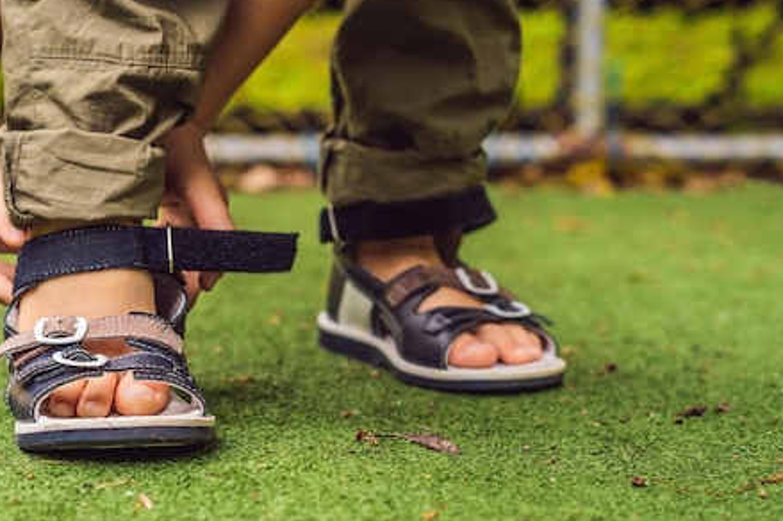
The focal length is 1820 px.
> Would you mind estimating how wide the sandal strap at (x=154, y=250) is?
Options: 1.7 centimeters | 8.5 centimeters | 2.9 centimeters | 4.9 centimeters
1.7 centimeters
